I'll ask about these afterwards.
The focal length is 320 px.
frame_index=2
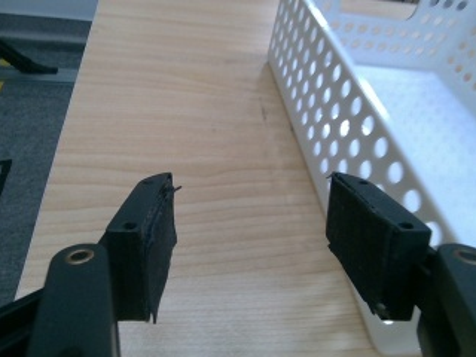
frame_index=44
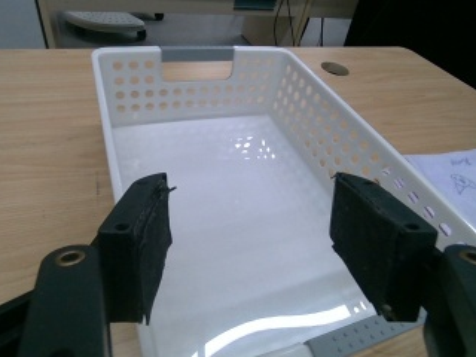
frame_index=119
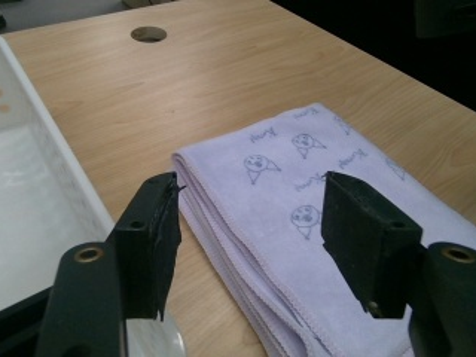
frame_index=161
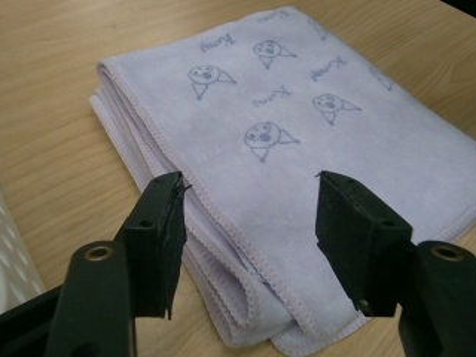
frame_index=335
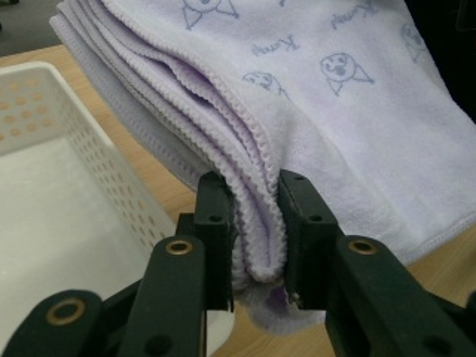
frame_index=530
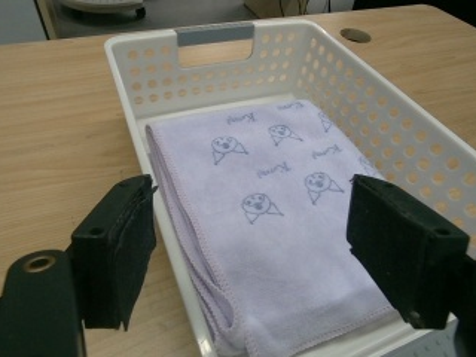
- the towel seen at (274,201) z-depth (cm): 24.1
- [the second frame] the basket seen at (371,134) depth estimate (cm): 27.2
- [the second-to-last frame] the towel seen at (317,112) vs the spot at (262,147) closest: spot at (262,147)
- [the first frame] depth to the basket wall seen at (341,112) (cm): 18.7
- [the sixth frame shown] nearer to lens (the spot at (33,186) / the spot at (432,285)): spot at (432,285)
